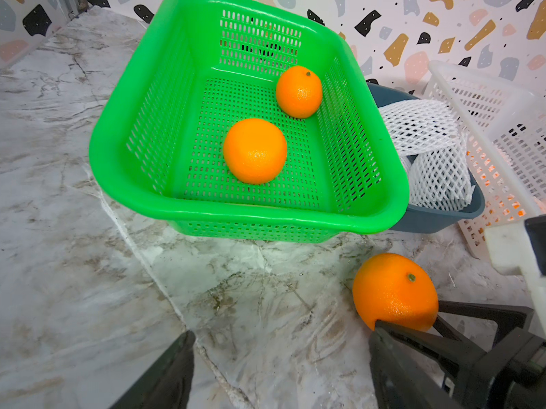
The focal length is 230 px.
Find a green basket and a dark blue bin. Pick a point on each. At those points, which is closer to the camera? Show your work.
Green basket: at (213, 56), depth ≈ 37.0 cm
Dark blue bin: at (422, 225), depth ≈ 28.6 cm
Depths: 28.6 < 37.0
Closer: dark blue bin
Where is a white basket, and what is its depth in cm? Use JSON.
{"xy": [535, 161], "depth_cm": 40.9}
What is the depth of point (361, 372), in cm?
21.4
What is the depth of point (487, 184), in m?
0.284
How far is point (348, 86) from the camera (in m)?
0.303
